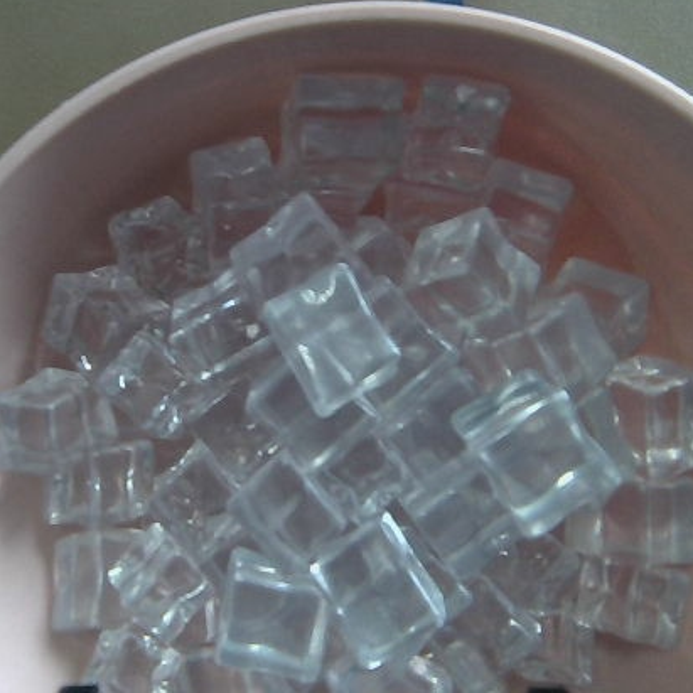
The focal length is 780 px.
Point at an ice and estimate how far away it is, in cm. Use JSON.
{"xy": [272, 629], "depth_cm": 18.6}
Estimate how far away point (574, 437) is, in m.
0.179
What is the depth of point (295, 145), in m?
0.182
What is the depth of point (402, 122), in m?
0.172
